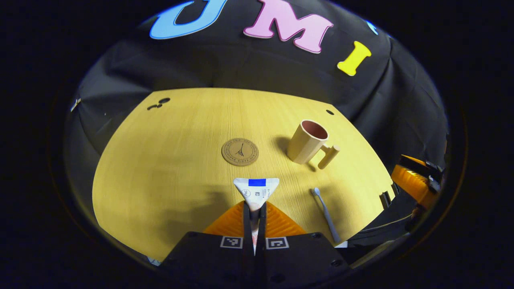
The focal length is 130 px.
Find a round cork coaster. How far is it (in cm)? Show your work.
Position in the image: (240, 152)
Endpoints: (221, 152), (258, 152)
Apparent span = 258 - 221 = 37 px
Actual span ≈ 9.2 cm
Distance = focal length · actual span / apparent span = 130 · 9.2 / 37 = 32.3 cm
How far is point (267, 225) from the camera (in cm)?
8.7
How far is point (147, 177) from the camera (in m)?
0.203
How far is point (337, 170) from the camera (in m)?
0.340
